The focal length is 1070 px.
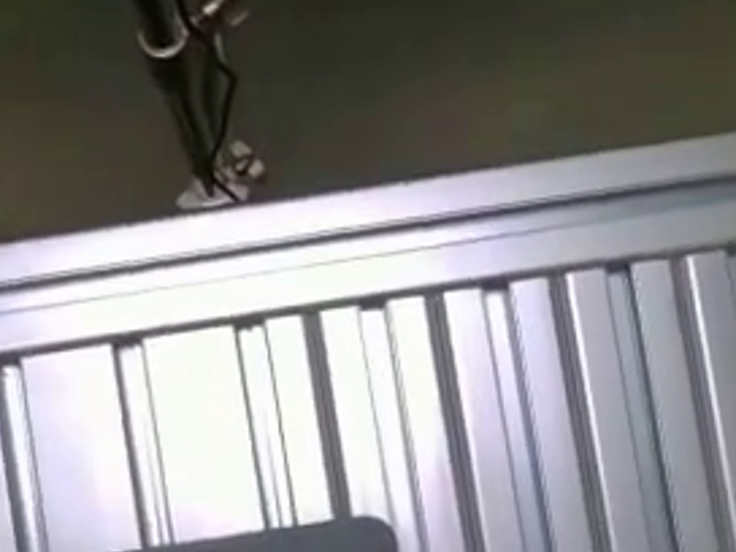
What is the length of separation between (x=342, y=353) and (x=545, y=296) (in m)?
0.07

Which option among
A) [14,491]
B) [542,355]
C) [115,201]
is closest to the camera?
[14,491]

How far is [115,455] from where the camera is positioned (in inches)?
12.92

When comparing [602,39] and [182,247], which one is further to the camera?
[602,39]

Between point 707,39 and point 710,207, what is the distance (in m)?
0.96

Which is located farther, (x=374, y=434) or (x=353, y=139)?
(x=353, y=139)

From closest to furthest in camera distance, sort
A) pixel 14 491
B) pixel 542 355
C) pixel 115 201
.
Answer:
pixel 14 491
pixel 542 355
pixel 115 201

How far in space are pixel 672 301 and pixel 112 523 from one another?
192mm

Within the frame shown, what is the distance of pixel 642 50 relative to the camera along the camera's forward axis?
1.24 m

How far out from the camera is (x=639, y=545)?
33.5 cm

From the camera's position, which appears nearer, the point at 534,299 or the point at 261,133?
the point at 534,299

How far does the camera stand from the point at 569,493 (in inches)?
13.25

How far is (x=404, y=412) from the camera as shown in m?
0.34

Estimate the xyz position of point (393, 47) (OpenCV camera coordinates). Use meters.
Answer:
(0.026, -0.246, 1.215)

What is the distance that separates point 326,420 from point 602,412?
88 mm

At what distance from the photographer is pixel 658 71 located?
1.24m

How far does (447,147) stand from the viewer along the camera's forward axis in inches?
46.98

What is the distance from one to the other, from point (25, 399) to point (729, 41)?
1.09 meters

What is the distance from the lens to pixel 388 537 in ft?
1.06

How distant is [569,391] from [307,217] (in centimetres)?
10.1

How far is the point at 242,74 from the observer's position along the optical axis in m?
1.20

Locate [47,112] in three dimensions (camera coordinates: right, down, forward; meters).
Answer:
(-0.355, -0.180, 1.192)

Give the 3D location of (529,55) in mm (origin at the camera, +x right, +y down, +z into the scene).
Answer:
(174, -237, 1226)
